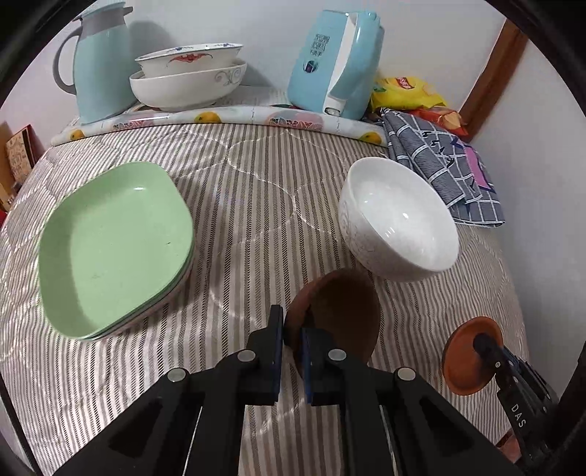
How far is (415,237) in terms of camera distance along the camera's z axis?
202 millimetres

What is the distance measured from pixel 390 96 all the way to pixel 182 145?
374 millimetres

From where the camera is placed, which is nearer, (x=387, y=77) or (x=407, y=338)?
(x=407, y=338)

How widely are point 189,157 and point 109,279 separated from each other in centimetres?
16.4

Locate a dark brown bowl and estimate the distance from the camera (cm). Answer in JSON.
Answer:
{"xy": [341, 315], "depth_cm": 12.7}

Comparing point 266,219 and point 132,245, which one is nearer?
point 132,245

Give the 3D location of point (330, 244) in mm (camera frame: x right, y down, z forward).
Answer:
(38, -9, 206)

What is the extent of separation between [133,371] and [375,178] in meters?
0.267

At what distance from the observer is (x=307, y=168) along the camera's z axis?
0.253 m

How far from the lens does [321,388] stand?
6.6 centimetres

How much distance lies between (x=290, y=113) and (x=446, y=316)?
0.323 metres

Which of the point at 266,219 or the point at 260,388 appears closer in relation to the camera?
the point at 260,388

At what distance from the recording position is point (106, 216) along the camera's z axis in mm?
156

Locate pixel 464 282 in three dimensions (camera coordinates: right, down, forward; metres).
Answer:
(0.226, 0.036, 0.226)

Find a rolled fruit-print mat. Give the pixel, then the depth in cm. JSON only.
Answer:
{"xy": [220, 119], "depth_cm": 25.9}

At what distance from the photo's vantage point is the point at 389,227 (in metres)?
0.212

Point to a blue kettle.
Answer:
(333, 62)

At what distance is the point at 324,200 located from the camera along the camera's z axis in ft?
0.762

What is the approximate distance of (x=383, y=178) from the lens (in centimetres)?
20.3

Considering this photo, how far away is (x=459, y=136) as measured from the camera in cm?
29.1

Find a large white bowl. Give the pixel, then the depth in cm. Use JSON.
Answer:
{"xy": [399, 220], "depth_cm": 21.1}

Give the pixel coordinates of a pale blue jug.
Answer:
[99,62]
